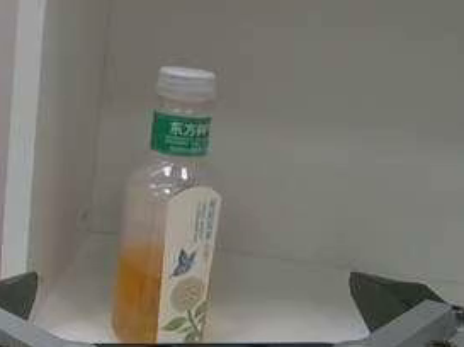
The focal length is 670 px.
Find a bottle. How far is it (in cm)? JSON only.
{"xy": [170, 206], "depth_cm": 44.8}
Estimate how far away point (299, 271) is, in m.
0.666
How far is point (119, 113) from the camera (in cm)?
68.2
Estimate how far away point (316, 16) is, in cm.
64.2
